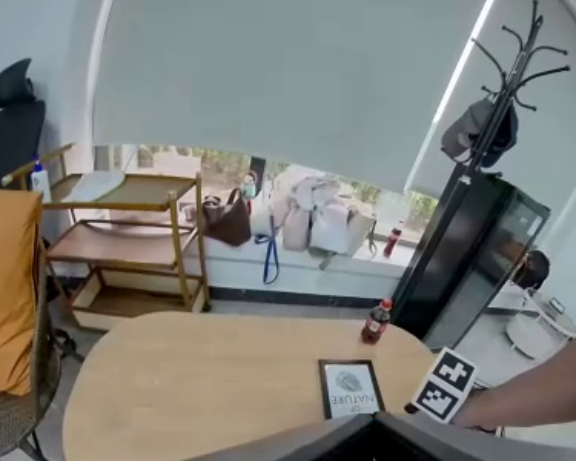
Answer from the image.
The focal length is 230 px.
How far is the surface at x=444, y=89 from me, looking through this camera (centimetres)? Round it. About 103 centimetres from the camera.
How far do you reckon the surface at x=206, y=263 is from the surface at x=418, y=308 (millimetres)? Close to 1135 millimetres.
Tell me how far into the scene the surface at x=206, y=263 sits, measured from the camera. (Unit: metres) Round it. About 1.24 metres from the camera.
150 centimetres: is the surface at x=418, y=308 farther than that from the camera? No
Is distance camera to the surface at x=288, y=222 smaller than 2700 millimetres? Yes
